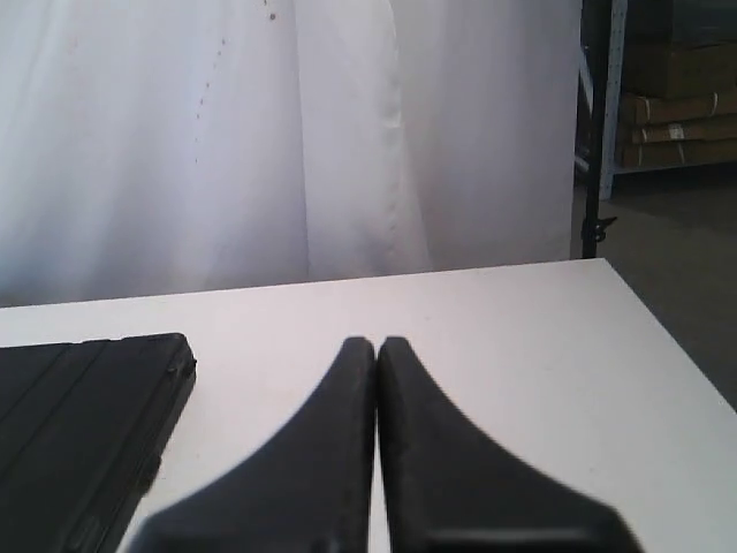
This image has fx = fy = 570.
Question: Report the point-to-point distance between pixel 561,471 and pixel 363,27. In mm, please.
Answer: 565 millimetres

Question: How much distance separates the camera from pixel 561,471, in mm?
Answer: 418 millimetres

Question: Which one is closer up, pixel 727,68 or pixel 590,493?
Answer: pixel 590,493

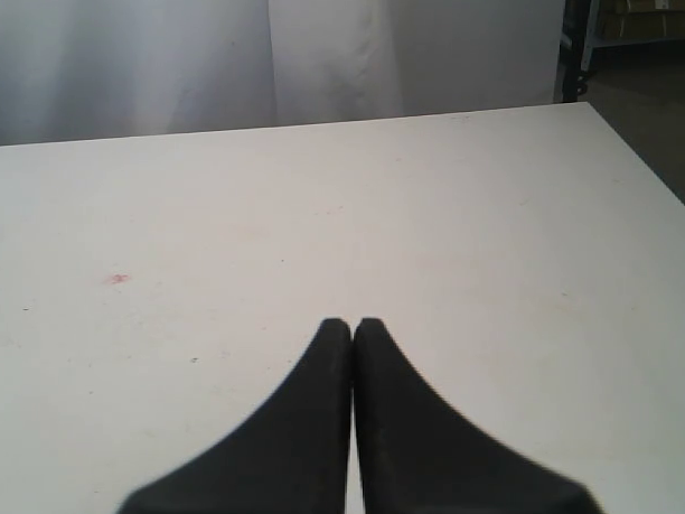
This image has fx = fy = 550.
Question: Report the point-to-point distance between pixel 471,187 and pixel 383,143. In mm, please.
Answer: 136 millimetres

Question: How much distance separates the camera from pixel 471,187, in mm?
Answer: 520 millimetres

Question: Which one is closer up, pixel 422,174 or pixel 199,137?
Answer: pixel 422,174

